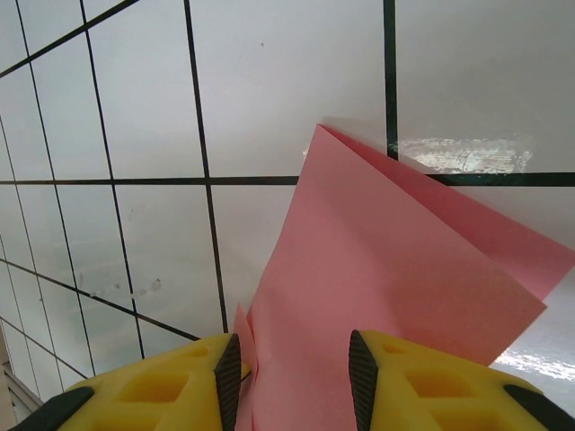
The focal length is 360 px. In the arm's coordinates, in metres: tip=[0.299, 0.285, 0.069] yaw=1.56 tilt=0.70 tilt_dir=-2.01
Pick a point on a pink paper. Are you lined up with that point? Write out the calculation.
Pink paper: at (364, 259)
Spot straight below the gripper: (378, 287)
Error right in the picture ≈ -0.007 m
Error up in the picture ≈ 0.009 m
Picture right, in the arm's axes = (cos(yaw), sin(yaw)) = (cos(1.56), sin(1.56)) = (0.011, 1.000)
Picture up, in the arm's axes = (-sin(yaw), cos(yaw)) = (-1.000, 0.011)
Move = error right * picture right + error up * picture up = -0.007 * (0.011, 1.000) + 0.009 * (-1.000, 0.011) = (-0.009, -0.007) m
Target = tip + move = (0.299, 0.285) + (-0.009, -0.007) = (0.290, 0.278) m
Distance to move = sqrt((-0.009)^2 + (-0.007)^2) = 0.011 m
Lined up (within 0.02 m)? 0.011 < 0.02, so yes
